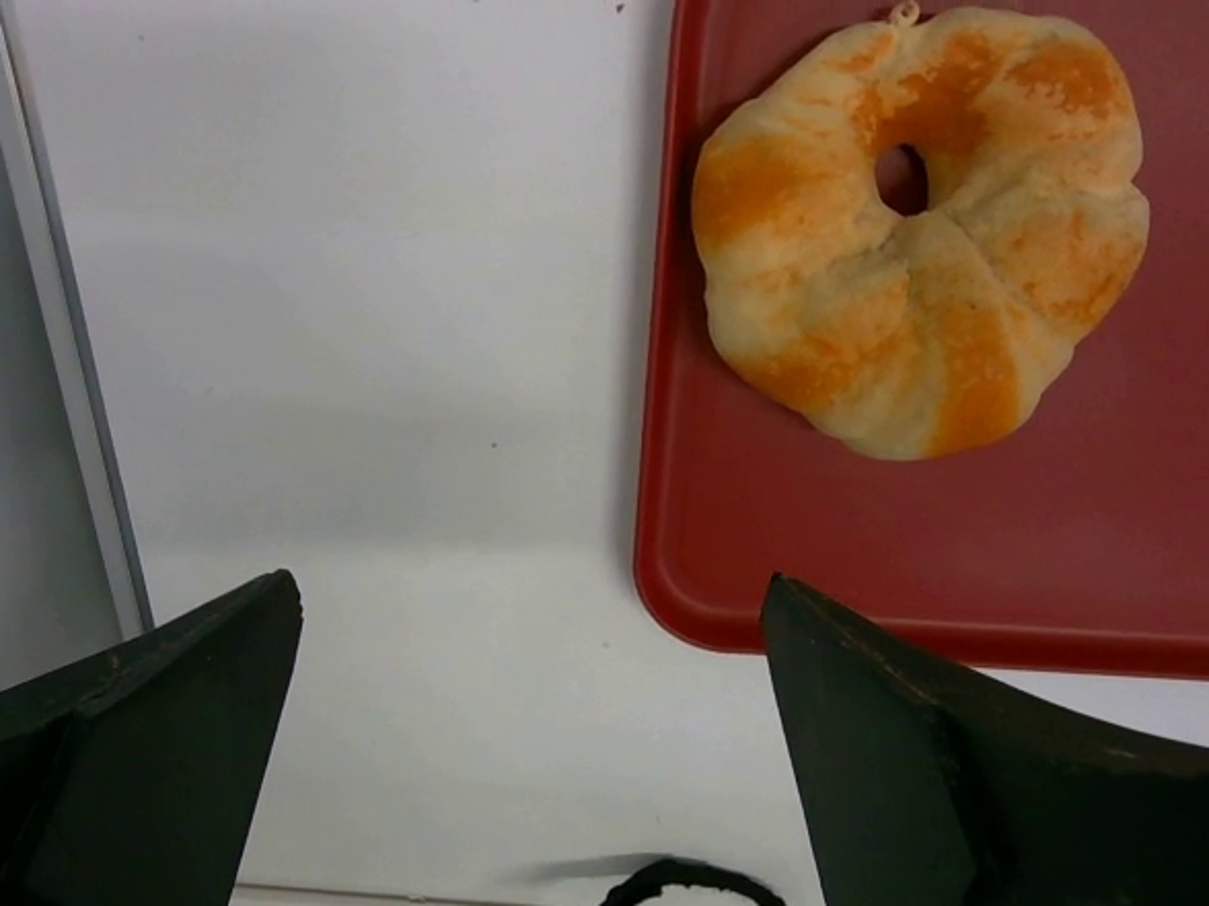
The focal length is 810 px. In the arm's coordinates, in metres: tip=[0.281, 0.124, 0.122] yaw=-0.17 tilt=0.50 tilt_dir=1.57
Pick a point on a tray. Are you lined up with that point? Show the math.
Tray: at (1053, 549)
Spot straight below the gripper: (575, 417)
Error right in the image ≈ 0.158 m
Error up in the image ≈ -0.042 m
Image right, in the arm's axes = (cos(yaw), sin(yaw)) = (cos(-0.17), sin(-0.17)) = (0.986, -0.169)
Image up, in the arm's axes = (-sin(yaw), cos(yaw)) = (0.169, 0.986)
Move = error right × image right + error up × image up = 0.158 × (0.986, -0.169) + (-0.042) × (0.169, 0.986) = (0.149, -0.068) m
Target = tip + move = (0.281, 0.124) + (0.149, -0.068) = (0.430, 0.056) m
Distance to move = √(0.149² + (-0.068)²) = 0.164 m
Lined up (within 0.02 m)? 0.164 ≥ 0.02, so no
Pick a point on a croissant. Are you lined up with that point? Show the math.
Croissant: at (916, 333)
Spot straight below the gripper: (575, 417)
Error right in the image ≈ 0.088 m
Error up in the image ≈ 0.036 m
Image right, in the arm's axes = (cos(yaw), sin(yaw)) = (cos(-0.17), sin(-0.17)) = (0.986, -0.169)
Image up, in the arm's axes = (-sin(yaw), cos(yaw)) = (0.169, 0.986)
Move = error right × image right + error up × image up = 0.088 × (0.986, -0.169) + 0.036 × (0.169, 0.986) = (0.093, 0.021) m
Target = tip + move = (0.281, 0.124) + (0.093, 0.021) = (0.374, 0.145) m
Distance to move = √(0.093² + 0.021²) = 0.095 m
Lined up (within 0.02 m)? 0.095 ≥ 0.02, so no
